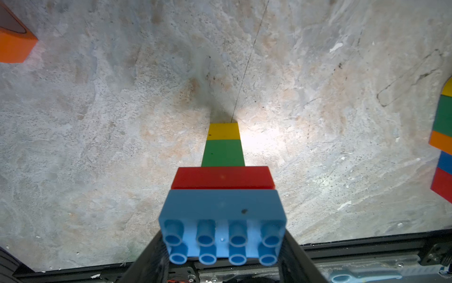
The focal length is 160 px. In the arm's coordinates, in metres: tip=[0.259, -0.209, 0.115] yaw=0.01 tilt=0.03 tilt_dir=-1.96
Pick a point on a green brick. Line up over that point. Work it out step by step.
Green brick: at (223, 152)
Going straight down, the gripper lands at: (223, 234)
Error right in the picture ≈ 0.000 m
Error up in the picture ≈ 0.022 m
Picture right, in the arm's axes = (cos(yaw), sin(yaw)) = (cos(0.01), sin(0.01)) = (1.000, 0.010)
Picture up, in the arm's axes = (-sin(yaw), cos(yaw)) = (-0.010, 1.000)
Move = error right * picture right + error up * picture up = 0.000 * (1.000, 0.010) + 0.022 * (-0.010, 1.000) = (0.000, 0.022) m
New position = tip + move = (0.259, -0.209) + (0.000, 0.022) = (0.259, -0.187) m
Length of the move = sqrt(0.000^2 + 0.022^2) = 0.022 m
Lined up before the move (within 0.02 m)? 0.022 >= 0.02, so no
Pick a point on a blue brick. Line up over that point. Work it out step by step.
Blue brick: at (219, 223)
Going straight down, the gripper lands at: (223, 234)
Error right in the picture ≈ -0.002 m
Error up in the picture ≈ 0.022 m
Picture right, in the arm's axes = (cos(yaw), sin(yaw)) = (cos(0.01), sin(0.01)) = (1.000, 0.010)
Picture up, in the arm's axes = (-sin(yaw), cos(yaw)) = (-0.010, 1.000)
Move = error right * picture right + error up * picture up = -0.002 * (1.000, 0.010) + 0.022 * (-0.010, 1.000) = (-0.002, 0.022) m
New position = tip + move = (0.259, -0.209) + (-0.002, 0.022) = (0.257, -0.187) m
Length of the move = sqrt((-0.002)^2 + 0.022^2) = 0.022 m
Lined up before the move (within 0.02 m)? 0.022 >= 0.02, so no
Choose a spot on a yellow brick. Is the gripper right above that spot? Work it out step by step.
Yellow brick: at (220, 131)
Going straight down, the gripper lands at: (223, 234)
Error right in the picture ≈ -0.003 m
Error up in the picture ≈ 0.024 m
Picture right, in the arm's axes = (cos(yaw), sin(yaw)) = (cos(0.01), sin(0.01)) = (1.000, 0.010)
Picture up, in the arm's axes = (-sin(yaw), cos(yaw)) = (-0.010, 1.000)
Move = error right * picture right + error up * picture up = -0.003 * (1.000, 0.010) + 0.024 * (-0.010, 1.000) = (-0.003, 0.024) m
New position = tip + move = (0.259, -0.209) + (-0.003, 0.024) = (0.256, -0.185) m
Length of the move = sqrt((-0.003)^2 + 0.024^2) = 0.024 m
Lined up (within 0.02 m)? 0.024 >= 0.02, so no
